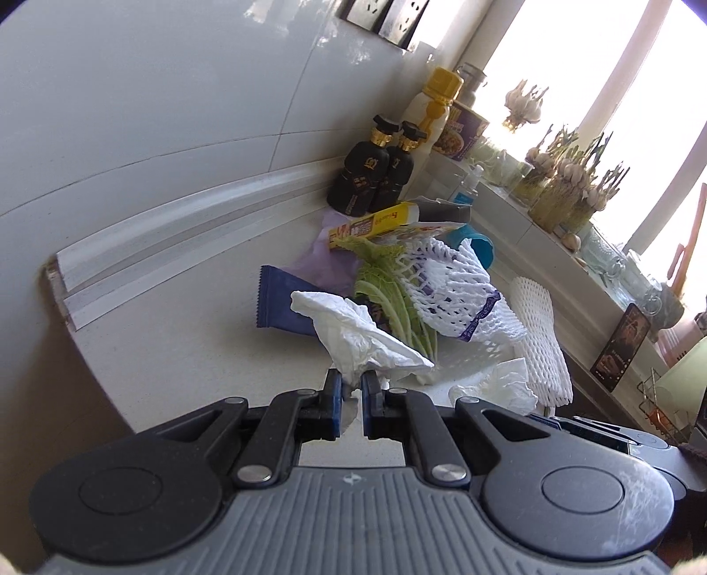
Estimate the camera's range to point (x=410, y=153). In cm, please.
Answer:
47.8 centimeters
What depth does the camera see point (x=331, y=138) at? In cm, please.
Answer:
42.2 centimeters
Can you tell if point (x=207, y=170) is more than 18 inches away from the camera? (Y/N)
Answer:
N
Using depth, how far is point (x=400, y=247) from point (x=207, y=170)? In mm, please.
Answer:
205 millimeters
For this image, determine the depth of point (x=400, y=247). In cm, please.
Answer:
31.2 centimeters
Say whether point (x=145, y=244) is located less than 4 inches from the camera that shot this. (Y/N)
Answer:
N
